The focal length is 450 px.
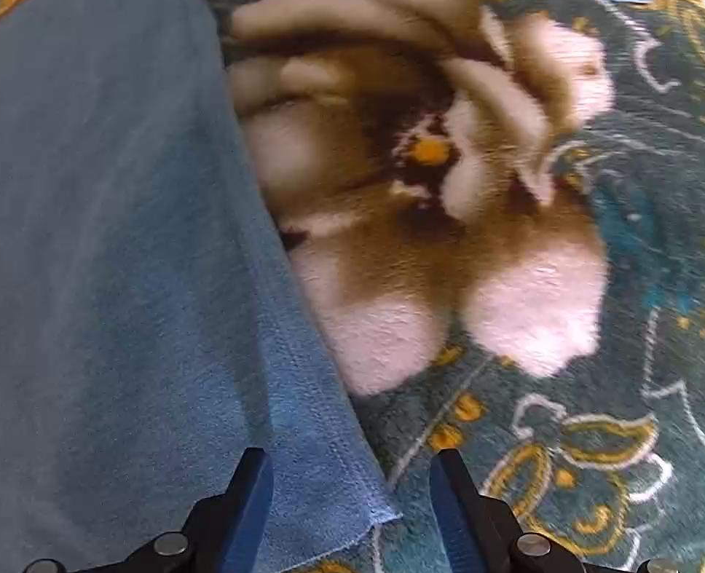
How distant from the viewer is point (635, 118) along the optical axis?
16.6 cm

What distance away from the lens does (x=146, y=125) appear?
146 millimetres

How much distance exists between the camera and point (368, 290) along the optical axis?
0.144m

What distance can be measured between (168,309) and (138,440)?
0.046 meters

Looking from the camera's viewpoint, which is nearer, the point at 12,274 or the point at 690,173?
the point at 12,274

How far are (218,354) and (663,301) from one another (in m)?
0.174

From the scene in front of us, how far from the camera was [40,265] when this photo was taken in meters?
0.139

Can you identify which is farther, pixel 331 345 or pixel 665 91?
pixel 665 91

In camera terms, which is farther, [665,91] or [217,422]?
[665,91]

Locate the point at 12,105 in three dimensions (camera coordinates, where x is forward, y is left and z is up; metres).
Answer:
(0.149, 0.155, 0.089)

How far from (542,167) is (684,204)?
7.9cm

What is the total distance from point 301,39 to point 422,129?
6.0 centimetres

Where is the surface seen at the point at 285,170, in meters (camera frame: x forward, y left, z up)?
(0.148, 0.022, 0.040)

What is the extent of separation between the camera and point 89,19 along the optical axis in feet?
0.502

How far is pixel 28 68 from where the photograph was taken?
0.498ft

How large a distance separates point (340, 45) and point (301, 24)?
0.060ft

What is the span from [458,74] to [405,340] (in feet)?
0.348

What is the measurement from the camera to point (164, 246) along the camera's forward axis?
0.141 m

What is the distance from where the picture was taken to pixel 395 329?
14.3 cm

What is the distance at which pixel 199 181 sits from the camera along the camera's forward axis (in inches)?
5.72

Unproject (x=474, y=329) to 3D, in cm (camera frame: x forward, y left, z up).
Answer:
(14.6, -4.1, -1.4)
